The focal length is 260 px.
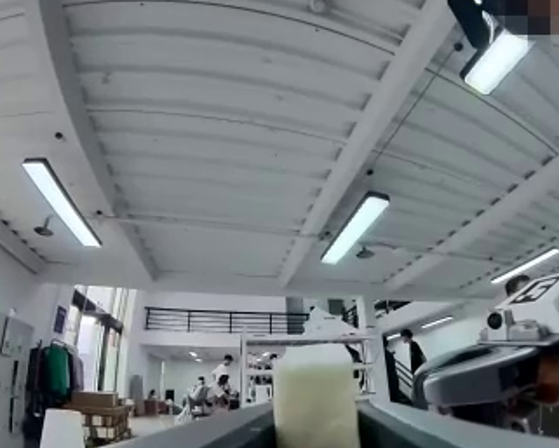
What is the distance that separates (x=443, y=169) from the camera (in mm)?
2115

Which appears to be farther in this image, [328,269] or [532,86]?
[328,269]

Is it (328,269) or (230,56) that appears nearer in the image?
(230,56)

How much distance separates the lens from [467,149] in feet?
6.182

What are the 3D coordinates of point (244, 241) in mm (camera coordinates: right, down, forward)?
(-424, 205, 3210)

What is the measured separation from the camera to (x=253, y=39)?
137.3 cm

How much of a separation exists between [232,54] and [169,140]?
2.654 feet

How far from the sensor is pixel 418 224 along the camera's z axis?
2.841m

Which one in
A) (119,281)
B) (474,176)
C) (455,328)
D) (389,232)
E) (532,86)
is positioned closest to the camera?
(532,86)

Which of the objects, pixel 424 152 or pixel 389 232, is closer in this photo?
pixel 424 152

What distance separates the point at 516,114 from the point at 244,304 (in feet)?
17.697

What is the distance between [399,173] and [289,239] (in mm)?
1504

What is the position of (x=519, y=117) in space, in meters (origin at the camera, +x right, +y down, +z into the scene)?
(1.802, -0.929, 1.537)

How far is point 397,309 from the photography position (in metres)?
4.415

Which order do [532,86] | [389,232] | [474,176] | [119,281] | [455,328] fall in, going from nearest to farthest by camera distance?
[532,86], [474,176], [389,232], [119,281], [455,328]

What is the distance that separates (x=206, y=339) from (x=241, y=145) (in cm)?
444.8

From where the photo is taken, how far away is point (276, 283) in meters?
4.056

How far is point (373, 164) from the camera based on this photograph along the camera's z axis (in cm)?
213.1

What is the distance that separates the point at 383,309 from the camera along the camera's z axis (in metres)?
4.501

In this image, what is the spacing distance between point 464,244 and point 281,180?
2493mm

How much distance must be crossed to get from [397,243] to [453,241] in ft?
2.497

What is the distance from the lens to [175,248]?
331.1cm

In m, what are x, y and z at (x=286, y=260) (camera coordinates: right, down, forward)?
(0.091, 0.499, 3.604)
